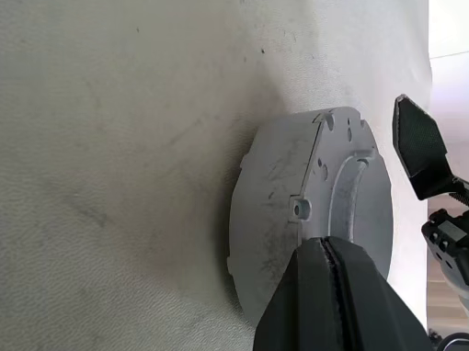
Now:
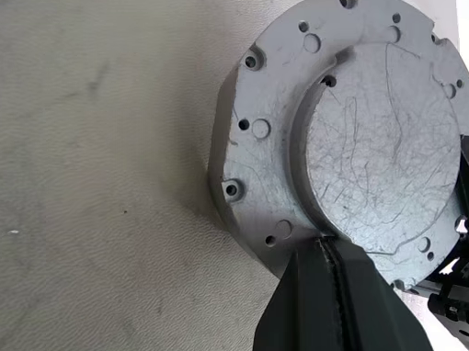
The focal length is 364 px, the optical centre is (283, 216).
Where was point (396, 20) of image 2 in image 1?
moved
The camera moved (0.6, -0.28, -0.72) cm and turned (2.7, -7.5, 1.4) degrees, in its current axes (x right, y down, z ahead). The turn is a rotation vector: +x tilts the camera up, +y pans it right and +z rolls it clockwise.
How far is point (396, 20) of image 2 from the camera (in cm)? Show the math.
In image 1: it moved, so can't triangulate
Estimated depth ≈ 10.5 cm
